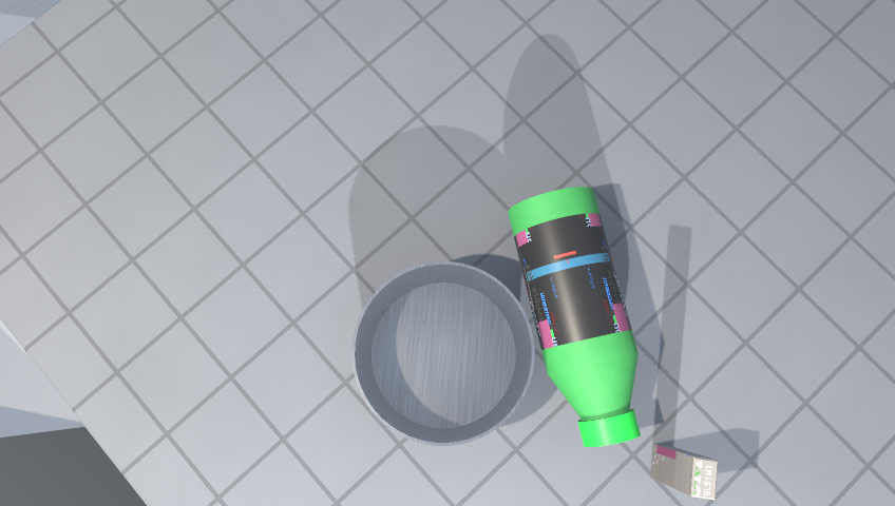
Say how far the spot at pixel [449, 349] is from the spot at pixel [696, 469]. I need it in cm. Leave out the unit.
14
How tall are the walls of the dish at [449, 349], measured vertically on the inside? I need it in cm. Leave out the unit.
4
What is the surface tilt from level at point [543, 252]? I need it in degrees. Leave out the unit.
37
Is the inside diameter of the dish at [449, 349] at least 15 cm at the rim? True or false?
False.
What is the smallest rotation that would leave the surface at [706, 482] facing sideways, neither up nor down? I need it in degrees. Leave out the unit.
90
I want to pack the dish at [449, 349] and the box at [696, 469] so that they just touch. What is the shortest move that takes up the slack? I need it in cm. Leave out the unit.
8
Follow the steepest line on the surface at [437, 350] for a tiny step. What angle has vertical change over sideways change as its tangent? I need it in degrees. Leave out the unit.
0
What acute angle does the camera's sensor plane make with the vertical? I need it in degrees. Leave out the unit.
79
